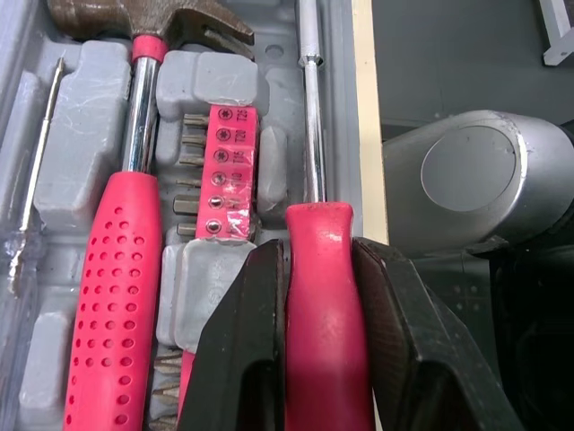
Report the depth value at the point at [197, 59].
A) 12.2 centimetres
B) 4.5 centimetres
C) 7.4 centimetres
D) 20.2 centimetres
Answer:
A) 12.2 centimetres
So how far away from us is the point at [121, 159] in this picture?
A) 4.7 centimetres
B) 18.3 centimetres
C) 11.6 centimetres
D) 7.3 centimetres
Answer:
C) 11.6 centimetres
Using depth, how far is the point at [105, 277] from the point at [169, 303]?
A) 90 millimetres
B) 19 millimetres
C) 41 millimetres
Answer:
B) 19 millimetres
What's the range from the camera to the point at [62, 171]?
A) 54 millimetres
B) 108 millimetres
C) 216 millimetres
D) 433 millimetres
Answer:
B) 108 millimetres
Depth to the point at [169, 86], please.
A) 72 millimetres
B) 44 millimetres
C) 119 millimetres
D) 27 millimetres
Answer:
C) 119 millimetres
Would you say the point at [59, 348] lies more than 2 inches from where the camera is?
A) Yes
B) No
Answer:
A) Yes
